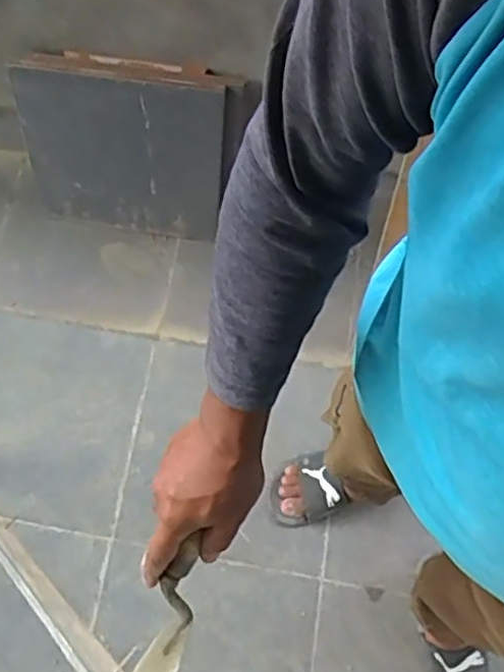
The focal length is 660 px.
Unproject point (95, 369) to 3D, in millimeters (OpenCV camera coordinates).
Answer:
(-338, 71, 1413)

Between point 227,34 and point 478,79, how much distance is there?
94.4 centimetres

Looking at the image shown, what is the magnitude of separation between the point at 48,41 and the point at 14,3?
0.293 feet

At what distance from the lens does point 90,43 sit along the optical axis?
1110 millimetres

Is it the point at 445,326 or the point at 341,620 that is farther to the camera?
the point at 341,620

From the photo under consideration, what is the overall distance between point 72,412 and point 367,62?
1204mm

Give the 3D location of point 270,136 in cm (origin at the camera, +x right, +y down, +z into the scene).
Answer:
(1.0, -11.4, 37.5)

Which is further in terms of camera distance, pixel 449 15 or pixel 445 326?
pixel 445 326

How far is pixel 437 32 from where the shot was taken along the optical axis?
0.23 m

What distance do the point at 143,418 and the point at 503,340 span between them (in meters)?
1.13

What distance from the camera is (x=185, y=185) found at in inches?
55.03

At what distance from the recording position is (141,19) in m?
1.04

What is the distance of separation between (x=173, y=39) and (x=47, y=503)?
0.90m

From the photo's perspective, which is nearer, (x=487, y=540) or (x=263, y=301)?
(x=487, y=540)

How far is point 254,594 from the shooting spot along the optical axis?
1.28 metres

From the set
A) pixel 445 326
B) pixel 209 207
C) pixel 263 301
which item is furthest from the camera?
pixel 209 207

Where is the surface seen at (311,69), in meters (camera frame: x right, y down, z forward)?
(0.028, -0.127, 0.311)

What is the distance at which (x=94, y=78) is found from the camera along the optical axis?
1182mm

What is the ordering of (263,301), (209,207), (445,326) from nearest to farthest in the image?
(445,326), (263,301), (209,207)

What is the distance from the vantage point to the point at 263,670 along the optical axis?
4.094 ft

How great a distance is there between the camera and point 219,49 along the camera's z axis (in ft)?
3.58

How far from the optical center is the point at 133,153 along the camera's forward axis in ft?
4.32

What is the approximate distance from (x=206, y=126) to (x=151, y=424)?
1.979 feet
